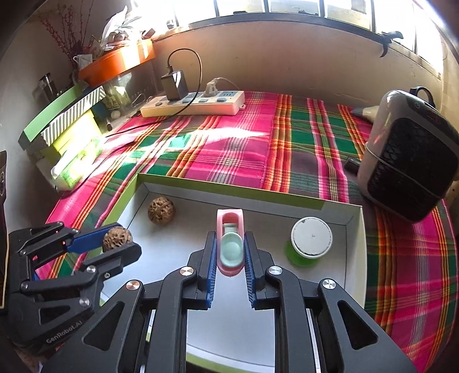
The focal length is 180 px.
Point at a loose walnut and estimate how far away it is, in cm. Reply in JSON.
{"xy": [161, 209], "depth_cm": 16.6}
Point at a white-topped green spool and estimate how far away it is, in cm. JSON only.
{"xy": [311, 240], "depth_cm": 11.7}
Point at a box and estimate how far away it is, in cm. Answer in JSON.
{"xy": [229, 188], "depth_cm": 15.9}
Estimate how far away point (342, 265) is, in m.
0.125
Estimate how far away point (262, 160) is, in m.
0.223
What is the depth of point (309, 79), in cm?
35.0
